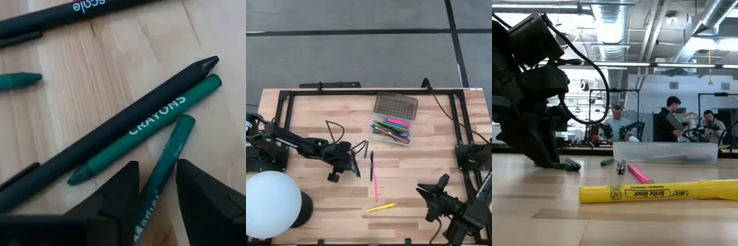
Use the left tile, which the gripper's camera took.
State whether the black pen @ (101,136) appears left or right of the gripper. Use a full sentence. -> The lateral correction needed for the black pen @ (101,136) is to the left.
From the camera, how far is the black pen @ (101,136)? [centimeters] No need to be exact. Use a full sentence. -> The z-distance from the camera to the black pen @ (101,136) is 11 cm.
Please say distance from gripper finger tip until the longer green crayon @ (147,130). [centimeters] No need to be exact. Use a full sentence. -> From the fingertips, the distance to the longer green crayon @ (147,130) comes to 2 cm.
